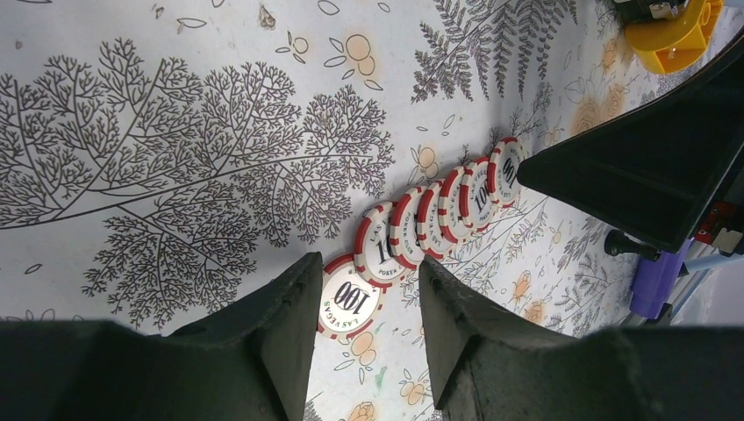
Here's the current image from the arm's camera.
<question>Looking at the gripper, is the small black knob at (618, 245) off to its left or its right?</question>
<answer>The answer is right.</answer>
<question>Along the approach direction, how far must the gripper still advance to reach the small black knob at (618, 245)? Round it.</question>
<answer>11 centimetres or so.</answer>
